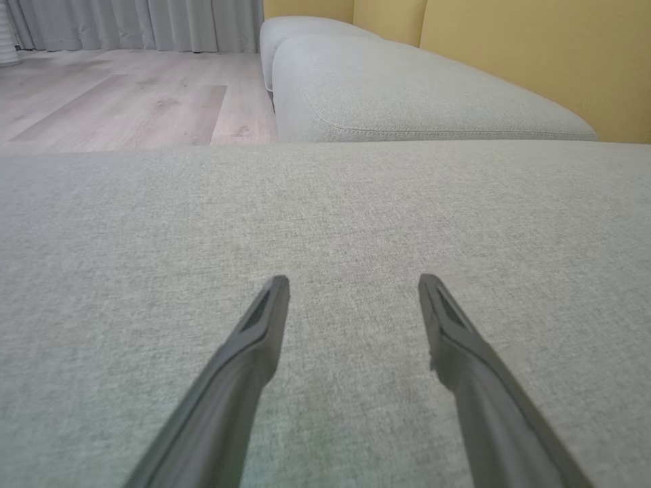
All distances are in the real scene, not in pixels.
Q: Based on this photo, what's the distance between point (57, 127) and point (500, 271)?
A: Around 178.5 centimetres
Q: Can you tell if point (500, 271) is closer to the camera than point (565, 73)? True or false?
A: True
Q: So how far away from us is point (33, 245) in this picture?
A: Around 17.0 centimetres
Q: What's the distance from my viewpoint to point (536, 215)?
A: Around 19.6 centimetres
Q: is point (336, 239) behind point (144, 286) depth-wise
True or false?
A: True
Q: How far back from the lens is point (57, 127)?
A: Around 141.1 centimetres
